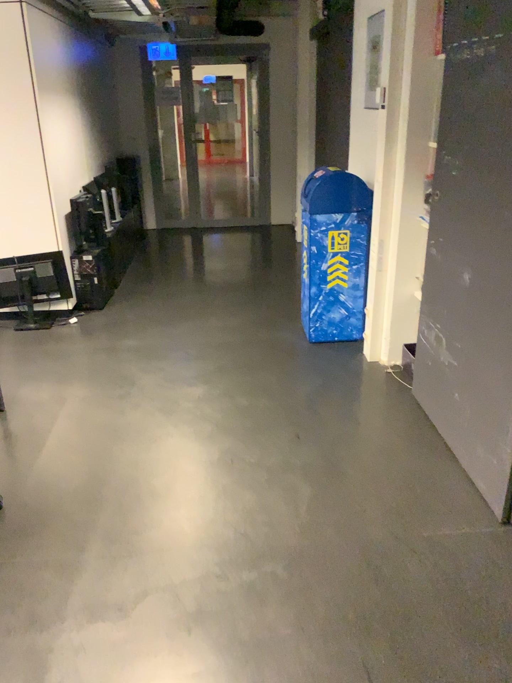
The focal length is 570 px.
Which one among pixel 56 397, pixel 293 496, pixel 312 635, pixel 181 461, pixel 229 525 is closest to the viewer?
pixel 312 635

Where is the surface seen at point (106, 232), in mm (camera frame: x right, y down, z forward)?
(-1258, -864, 4812)

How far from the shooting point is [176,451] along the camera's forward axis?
2.61m

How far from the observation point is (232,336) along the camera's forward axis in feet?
12.7

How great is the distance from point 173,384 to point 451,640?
1.97m

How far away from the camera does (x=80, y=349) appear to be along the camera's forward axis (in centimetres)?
373

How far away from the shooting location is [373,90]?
3496 mm

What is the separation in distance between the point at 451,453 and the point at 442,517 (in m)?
0.44

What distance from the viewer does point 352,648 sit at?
164 cm

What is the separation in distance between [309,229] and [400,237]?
644 millimetres

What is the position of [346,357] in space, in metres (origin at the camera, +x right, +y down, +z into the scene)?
(0.57, 0.15, 3.54)

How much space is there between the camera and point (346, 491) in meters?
2.31

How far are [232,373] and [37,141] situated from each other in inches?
83.8

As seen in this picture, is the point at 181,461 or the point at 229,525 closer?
the point at 229,525

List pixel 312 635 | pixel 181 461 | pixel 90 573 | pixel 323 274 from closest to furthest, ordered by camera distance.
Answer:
pixel 312 635 < pixel 90 573 < pixel 181 461 < pixel 323 274

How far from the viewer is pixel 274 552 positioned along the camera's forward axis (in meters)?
2.01

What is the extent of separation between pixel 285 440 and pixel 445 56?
181 cm

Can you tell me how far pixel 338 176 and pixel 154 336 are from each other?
1614mm

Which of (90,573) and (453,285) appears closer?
(90,573)

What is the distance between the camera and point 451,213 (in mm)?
2404

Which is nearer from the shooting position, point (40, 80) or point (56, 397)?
point (56, 397)

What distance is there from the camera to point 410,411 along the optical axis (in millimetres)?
2904

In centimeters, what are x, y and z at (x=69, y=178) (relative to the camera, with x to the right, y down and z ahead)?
(-142, -119, 433)
